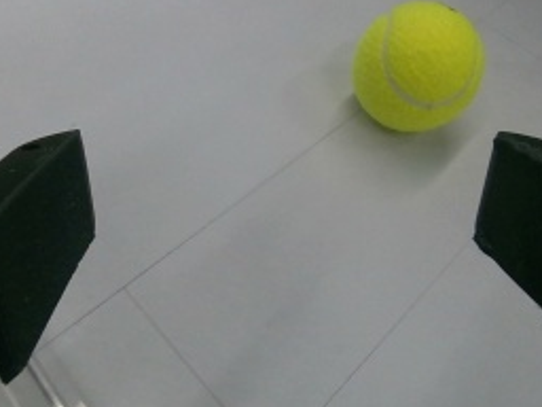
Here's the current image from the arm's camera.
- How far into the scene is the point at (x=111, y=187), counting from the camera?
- About 0.22 metres
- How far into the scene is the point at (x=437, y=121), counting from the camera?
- About 0.24 metres
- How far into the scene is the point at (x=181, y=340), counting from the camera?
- About 0.19 metres
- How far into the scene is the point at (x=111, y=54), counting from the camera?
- About 0.27 metres
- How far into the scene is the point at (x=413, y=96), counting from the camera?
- About 0.22 metres
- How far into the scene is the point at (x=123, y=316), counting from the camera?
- About 0.19 metres
